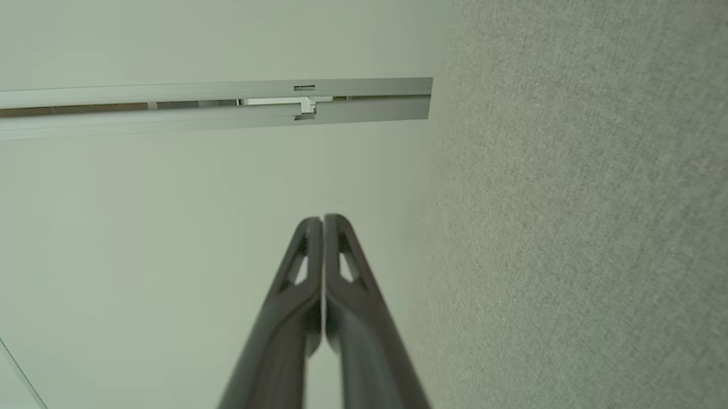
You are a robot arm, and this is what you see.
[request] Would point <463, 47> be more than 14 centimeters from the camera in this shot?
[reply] Yes
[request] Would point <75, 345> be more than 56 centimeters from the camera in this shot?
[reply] Yes
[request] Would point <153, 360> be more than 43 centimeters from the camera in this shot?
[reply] Yes
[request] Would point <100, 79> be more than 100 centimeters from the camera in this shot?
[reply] No
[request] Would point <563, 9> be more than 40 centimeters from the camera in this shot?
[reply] No
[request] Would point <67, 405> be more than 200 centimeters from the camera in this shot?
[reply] No
